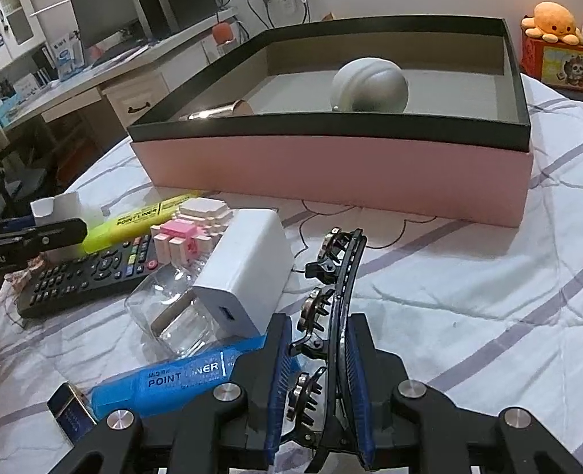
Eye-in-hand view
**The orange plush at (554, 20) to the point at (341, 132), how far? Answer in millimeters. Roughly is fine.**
1060

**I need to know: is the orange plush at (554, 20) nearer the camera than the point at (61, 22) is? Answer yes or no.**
Yes.

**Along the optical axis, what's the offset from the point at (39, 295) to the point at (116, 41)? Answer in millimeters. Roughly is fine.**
1234

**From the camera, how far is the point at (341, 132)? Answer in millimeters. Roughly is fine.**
170

